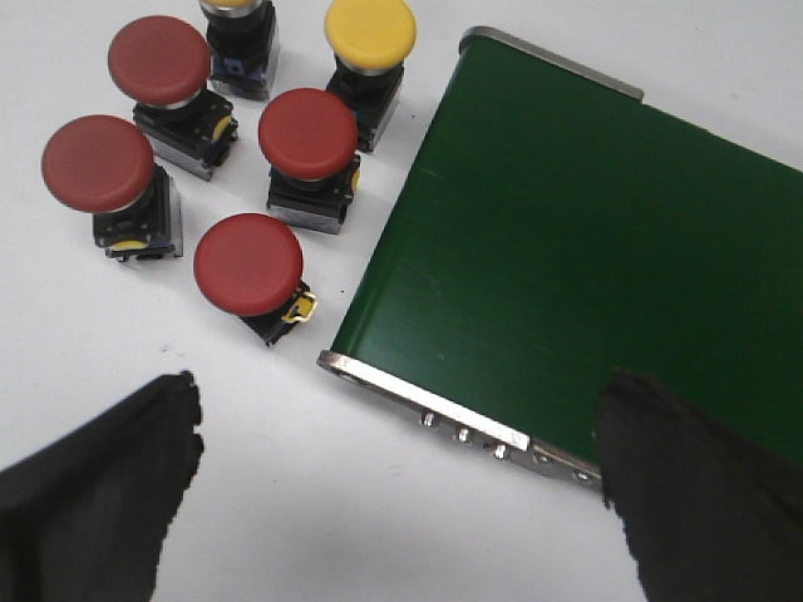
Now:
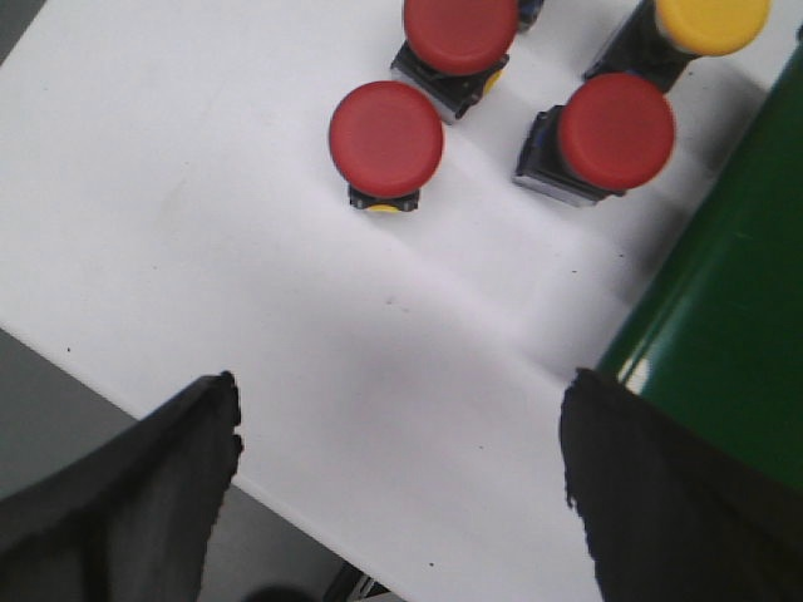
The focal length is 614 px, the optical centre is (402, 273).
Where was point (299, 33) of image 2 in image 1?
[57, 123]
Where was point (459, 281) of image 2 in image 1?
[235, 317]
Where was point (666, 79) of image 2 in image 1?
[373, 108]
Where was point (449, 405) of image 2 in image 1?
[239, 442]
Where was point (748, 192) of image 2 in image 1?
[433, 168]
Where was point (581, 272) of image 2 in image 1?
[350, 291]
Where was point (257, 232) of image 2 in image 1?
[21, 303]
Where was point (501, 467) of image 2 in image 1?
[301, 497]
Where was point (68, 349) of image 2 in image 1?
out of view
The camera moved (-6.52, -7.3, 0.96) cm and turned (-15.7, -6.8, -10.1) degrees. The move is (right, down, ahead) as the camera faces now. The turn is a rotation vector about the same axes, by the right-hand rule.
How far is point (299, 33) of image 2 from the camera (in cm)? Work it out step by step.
Same point in image 1: (57, 123)
Lens distortion: small
With the camera's turn undone = (57, 123) rotated by (15.7, 6.8, 10.1) degrees = (160, -116)
Parallax in y = -116 - 33 = -149 px
Pixels from centre = -116 - 273 = -389 px
Depth = (focal length * move down - pixels from centre * move ahead) / parallax = (614 * (-7.3) - (-389) * 0.96) / (-149) = (-4482.2 - (-373.44)) / (-149) = -4108.76 / (-149) = 27.6 cm
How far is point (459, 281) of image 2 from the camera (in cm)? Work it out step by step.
Same point in image 1: (235, 317)
Lens distortion: small
With the camera's turn undone = (235, 317) rotated by (15.7, 6.8, 10.1) degrees = (318, 125)
Parallax in y = 125 - 281 = -156 px
Pixels from centre = 125 - 273 = -148 px
Depth = (focal length * move down - pixels from centre * move ahead) / parallax = (614 * (-7.3) - (-148) * 0.96) / (-156) = (-4482.2 - (-142.08)) / (-156) = -4340.12 / (-156) = 27.8 cm
